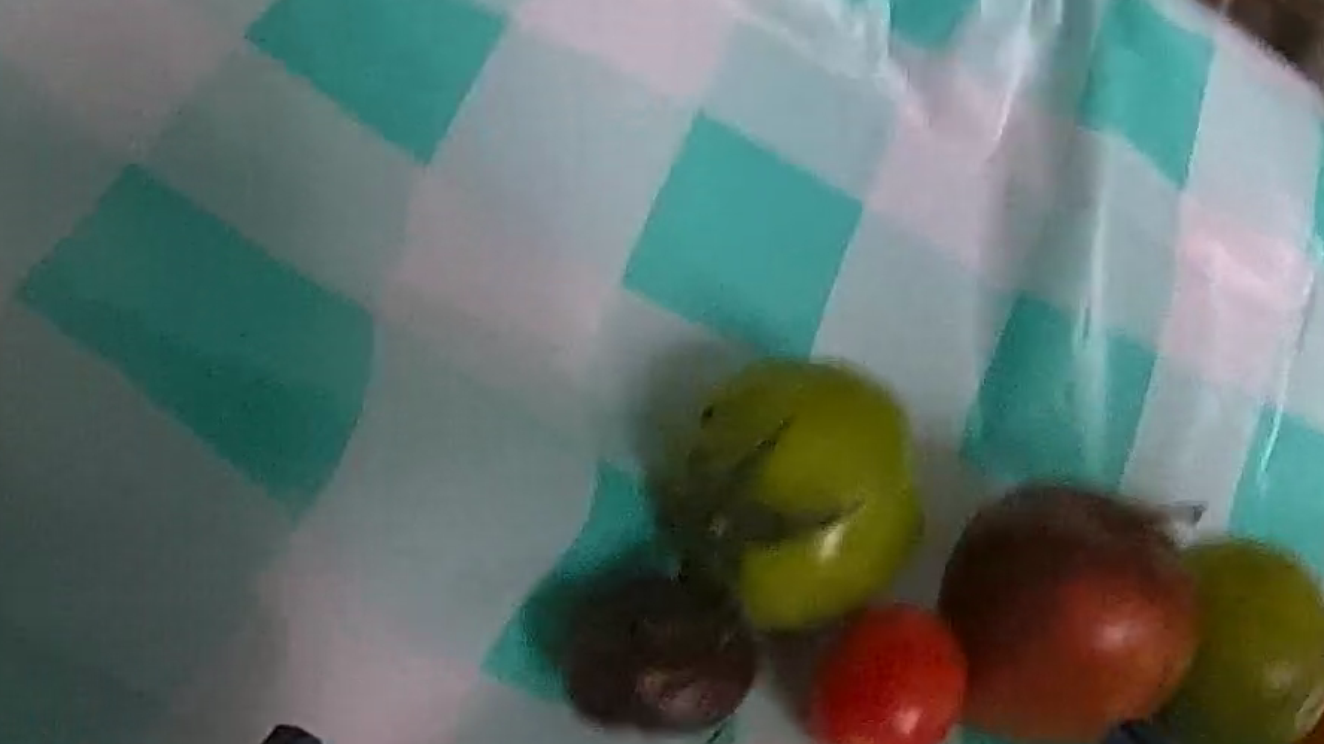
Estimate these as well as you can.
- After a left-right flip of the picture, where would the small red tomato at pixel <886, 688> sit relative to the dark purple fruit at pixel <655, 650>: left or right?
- left
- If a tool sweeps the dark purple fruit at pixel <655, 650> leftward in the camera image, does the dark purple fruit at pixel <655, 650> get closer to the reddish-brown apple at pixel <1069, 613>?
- no
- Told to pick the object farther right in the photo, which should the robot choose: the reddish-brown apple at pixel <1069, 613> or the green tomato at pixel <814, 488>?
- the reddish-brown apple
